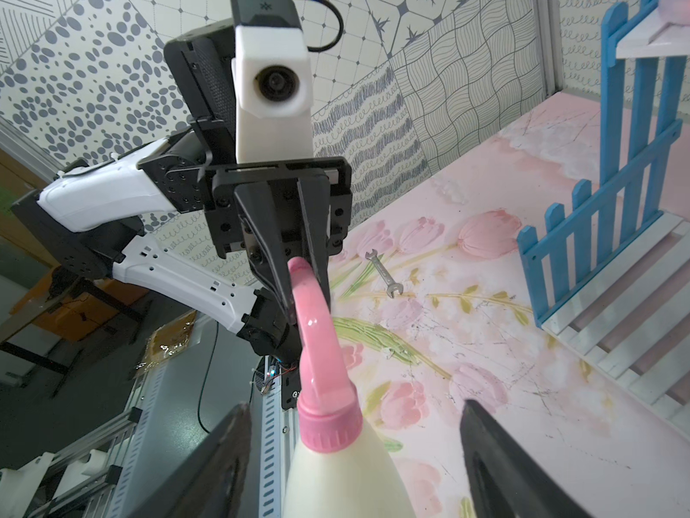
| sensor-to-point at (613, 206) distance | 316 millimeters |
| sensor-to-point at (597, 365) distance | 312 millimeters |
| sensor-to-point at (515, 284) distance | 434 millimeters |
| sensor-to-point at (65, 247) distance | 392 millimeters |
